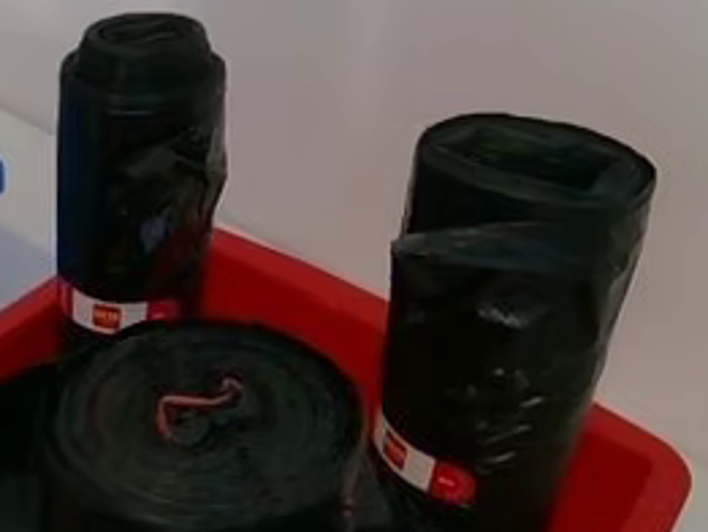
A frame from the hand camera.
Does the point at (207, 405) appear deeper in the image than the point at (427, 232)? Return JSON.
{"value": false}
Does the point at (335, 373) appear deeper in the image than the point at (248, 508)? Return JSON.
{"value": true}
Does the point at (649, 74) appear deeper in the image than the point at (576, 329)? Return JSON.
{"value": true}
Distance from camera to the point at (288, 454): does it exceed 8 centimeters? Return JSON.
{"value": true}
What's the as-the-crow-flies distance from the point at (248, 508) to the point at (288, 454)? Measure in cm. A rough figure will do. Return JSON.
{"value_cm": 1}
